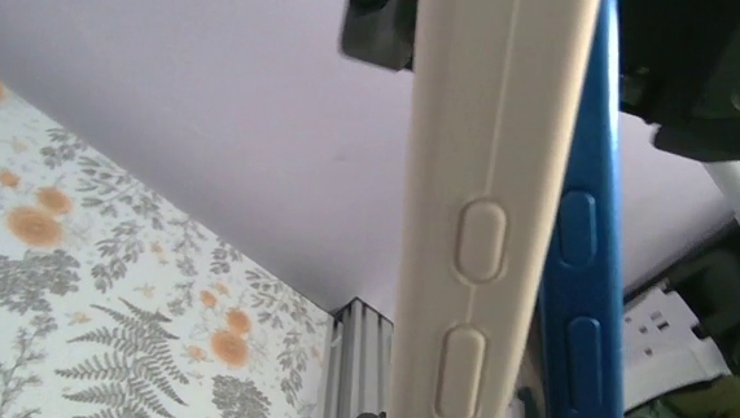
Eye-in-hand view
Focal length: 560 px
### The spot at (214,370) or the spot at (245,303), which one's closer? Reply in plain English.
Pretty sure it's the spot at (214,370).

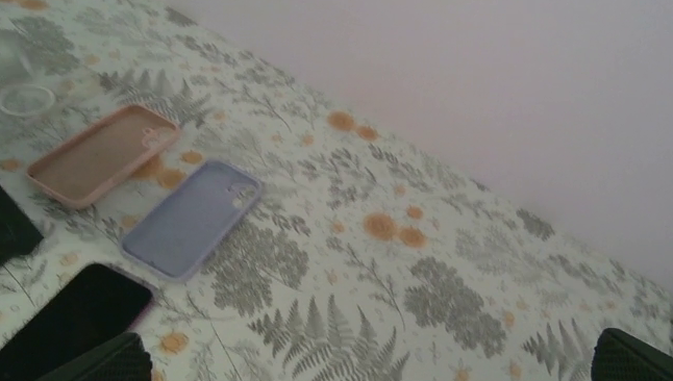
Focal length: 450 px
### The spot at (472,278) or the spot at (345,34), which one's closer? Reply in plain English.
Pretty sure it's the spot at (472,278).

